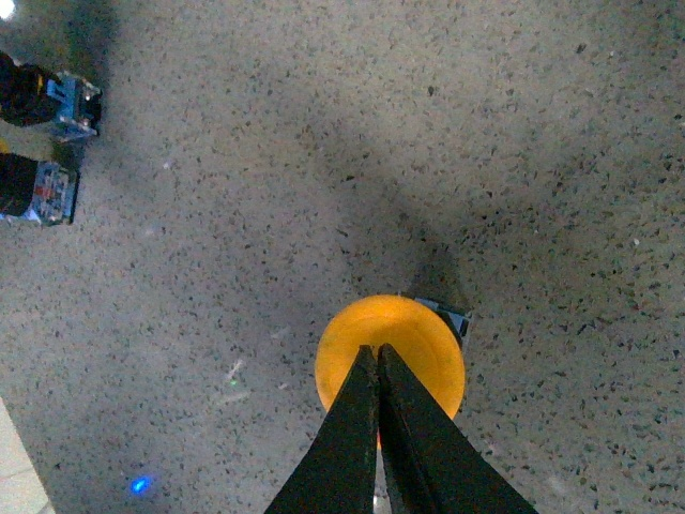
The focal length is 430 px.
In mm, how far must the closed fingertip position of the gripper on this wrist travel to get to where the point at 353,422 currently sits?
30

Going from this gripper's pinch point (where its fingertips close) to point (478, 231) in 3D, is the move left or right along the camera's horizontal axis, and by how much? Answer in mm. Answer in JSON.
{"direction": "right", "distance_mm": 42}

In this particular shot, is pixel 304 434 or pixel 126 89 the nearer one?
pixel 304 434

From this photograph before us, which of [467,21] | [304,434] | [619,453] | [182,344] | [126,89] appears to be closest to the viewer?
[619,453]

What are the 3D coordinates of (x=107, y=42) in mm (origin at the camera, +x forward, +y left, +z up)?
(249, 139, 130)

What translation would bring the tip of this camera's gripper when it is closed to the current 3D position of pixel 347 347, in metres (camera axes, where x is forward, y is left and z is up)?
(0.003, 0.007, 0.002)

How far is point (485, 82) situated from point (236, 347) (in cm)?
15.7

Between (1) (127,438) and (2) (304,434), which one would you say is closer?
(2) (304,434)

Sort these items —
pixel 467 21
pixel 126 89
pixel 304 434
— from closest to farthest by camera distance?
pixel 467 21, pixel 304 434, pixel 126 89

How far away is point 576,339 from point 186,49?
8.92 inches

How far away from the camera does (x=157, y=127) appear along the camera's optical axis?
230mm

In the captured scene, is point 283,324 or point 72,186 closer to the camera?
point 283,324

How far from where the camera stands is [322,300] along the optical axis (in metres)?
0.19

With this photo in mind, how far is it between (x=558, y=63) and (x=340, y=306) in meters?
0.12

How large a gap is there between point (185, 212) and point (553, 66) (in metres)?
0.18

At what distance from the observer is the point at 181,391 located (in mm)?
215

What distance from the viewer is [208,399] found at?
8.21 inches

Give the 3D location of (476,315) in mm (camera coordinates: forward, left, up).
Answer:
(155, -49, -19)

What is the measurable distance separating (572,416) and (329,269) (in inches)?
4.22

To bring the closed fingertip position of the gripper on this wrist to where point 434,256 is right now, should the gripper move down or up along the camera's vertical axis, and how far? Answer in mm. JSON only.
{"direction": "up", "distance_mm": 25}

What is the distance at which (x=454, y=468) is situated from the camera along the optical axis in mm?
63

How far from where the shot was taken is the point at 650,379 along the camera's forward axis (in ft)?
0.45

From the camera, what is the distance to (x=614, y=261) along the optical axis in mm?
141

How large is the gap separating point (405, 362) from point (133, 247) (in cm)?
19.2

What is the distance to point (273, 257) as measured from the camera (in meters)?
0.20

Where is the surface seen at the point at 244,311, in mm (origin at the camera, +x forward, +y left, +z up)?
(203, 47, -23)

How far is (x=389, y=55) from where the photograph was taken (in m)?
0.17
